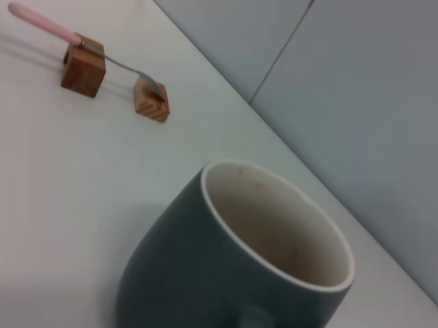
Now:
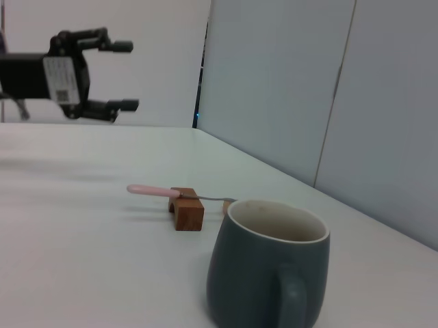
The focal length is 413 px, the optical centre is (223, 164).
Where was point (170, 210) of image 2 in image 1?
[64, 61]
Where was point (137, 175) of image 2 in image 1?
[42, 8]
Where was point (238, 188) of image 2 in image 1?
[165, 71]
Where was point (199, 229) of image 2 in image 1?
[92, 95]
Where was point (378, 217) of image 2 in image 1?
[302, 155]
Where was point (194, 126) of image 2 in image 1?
out of view
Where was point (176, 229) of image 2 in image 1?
[62, 84]
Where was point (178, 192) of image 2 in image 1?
[79, 39]
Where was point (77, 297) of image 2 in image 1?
out of view
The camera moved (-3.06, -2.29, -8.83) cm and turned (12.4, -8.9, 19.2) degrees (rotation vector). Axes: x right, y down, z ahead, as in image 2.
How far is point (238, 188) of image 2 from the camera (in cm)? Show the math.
In image 1: (165, 71)
Lens distortion: small
Without the rotation = (165, 71) rotated by (-12.4, 8.9, -19.2) degrees = (217, 174)
Shift in x = 217 - 238 = -21 px
Pixels from centre = 217 - 223 = -6 px
Depth = (focal length × move right - pixels from centre × move ahead) / shift = (413 × (-3.06) - (-6) × (-8.83)) / (-21) = (-1263.78 - 52.98) / (-21) = -1316.76 / (-21) = 62.7 cm
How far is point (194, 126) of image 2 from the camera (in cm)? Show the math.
In image 1: out of view, so can't triangulate
Depth ≈ 99.8 cm
